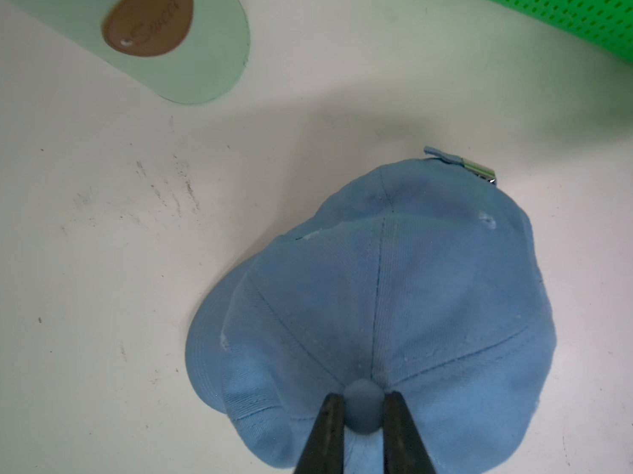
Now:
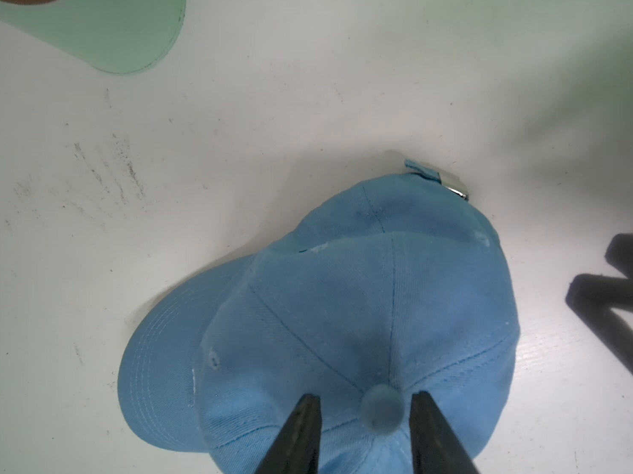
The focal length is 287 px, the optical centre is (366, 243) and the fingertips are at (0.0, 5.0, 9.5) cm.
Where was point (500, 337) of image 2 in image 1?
[510, 333]
